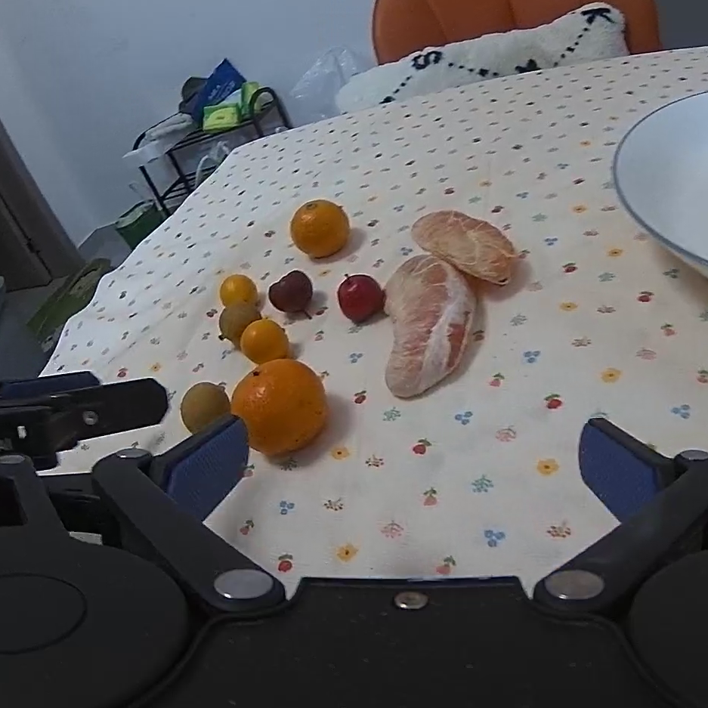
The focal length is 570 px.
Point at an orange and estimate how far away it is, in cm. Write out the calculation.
Location: (279, 400)
Endpoints: (260, 365), (303, 446)
Apparent size = √((303 − 260)² + (446 − 365)²) = 92 px
Actual size ≈ 4.0 cm
Distance = focal length × actual size ÷ apparent size = 570 × 4.0 ÷ 92 = 24.8 cm
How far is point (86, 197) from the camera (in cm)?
256.7
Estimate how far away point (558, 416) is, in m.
0.214
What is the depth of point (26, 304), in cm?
253.2
